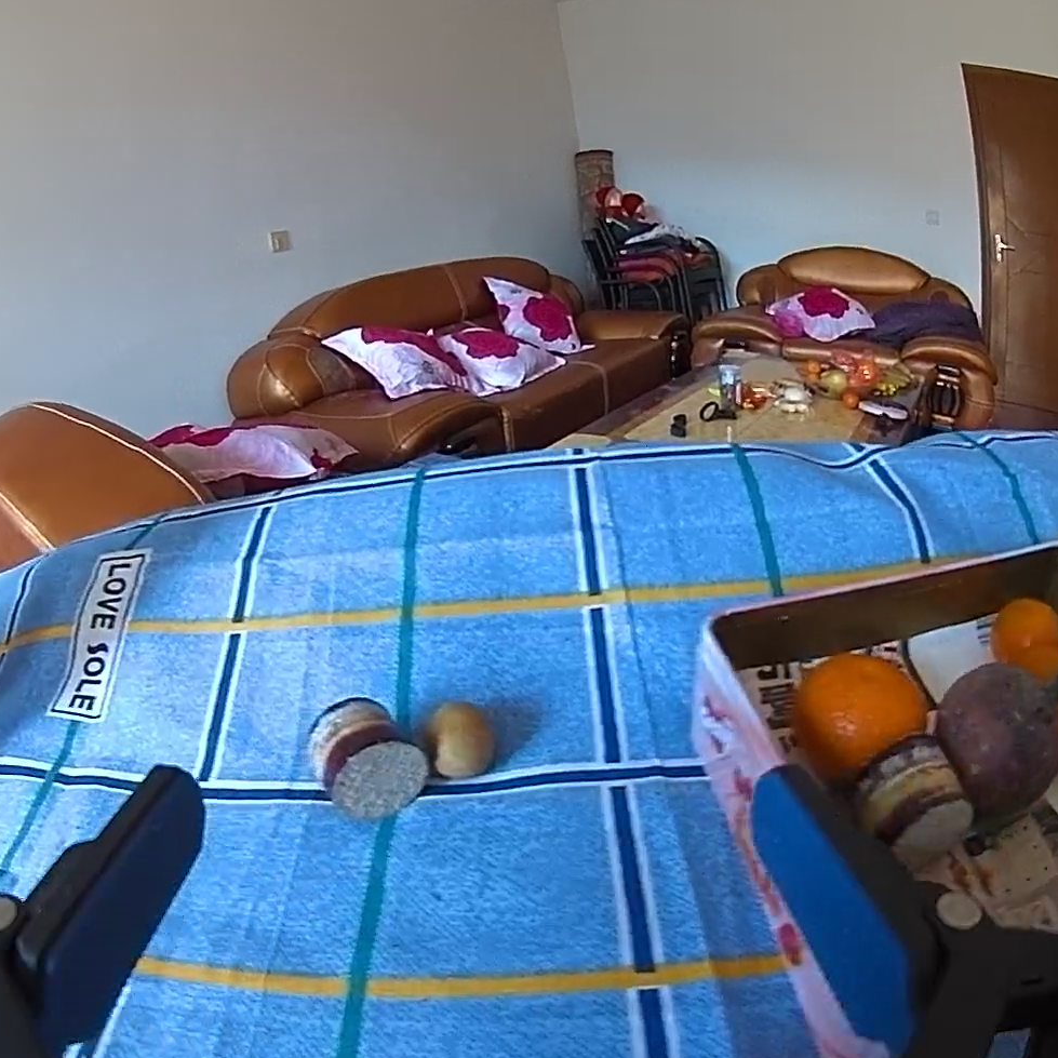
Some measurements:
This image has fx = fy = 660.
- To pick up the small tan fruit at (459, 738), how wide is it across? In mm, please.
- 23 mm or so.
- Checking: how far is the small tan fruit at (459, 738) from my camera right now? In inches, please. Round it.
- Its depth is about 9 in.
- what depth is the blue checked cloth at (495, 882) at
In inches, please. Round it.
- Close to 7 in.
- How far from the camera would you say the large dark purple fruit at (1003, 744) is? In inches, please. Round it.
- About 6 in.
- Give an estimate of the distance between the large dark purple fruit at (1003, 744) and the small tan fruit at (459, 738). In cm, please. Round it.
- 18 cm
